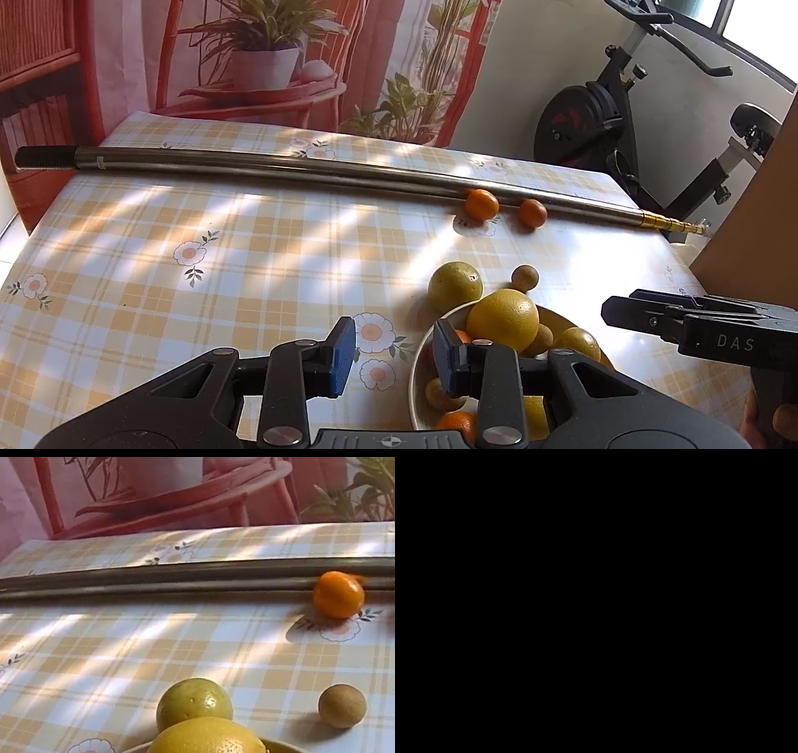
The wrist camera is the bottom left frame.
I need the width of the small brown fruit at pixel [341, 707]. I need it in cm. 3.0 cm.
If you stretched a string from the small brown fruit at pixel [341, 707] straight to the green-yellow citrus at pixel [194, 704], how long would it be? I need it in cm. 8.7 cm.
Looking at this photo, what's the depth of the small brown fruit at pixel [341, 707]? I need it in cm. 27.2 cm.
